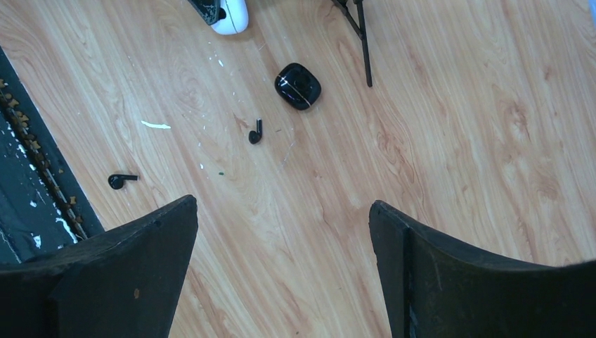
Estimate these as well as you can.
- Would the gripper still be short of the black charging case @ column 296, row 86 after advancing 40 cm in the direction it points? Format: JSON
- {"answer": false}
